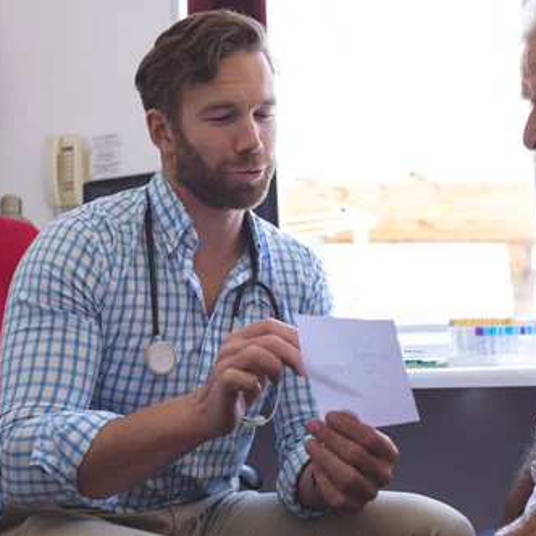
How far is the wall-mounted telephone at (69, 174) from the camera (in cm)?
254.7
